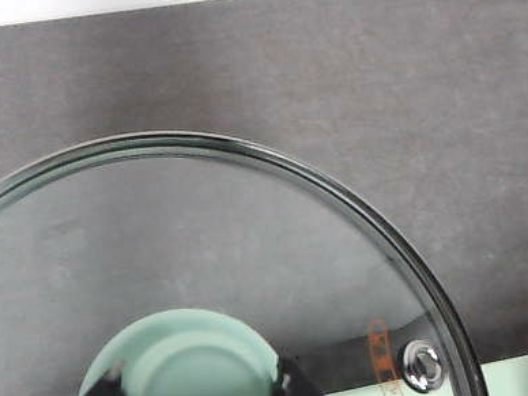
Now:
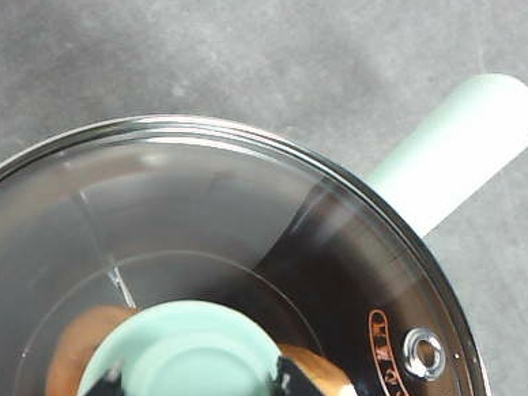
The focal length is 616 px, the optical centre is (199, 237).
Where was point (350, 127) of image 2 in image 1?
out of view
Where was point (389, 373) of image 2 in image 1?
moved
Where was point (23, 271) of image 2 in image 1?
out of view
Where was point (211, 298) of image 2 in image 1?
out of view
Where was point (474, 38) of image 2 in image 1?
out of view
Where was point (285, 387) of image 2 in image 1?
on the gripper
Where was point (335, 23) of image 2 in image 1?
out of view
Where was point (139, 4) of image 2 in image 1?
out of view
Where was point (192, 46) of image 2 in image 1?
out of view
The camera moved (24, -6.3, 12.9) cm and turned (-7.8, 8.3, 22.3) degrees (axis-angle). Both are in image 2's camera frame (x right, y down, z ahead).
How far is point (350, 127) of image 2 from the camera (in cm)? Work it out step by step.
In image 1: out of view, so can't triangulate
Depth by eye ~ 33.9 cm
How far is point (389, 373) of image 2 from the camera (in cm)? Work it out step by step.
In image 1: it moved, so can't triangulate
Depth by eye ~ 17.3 cm
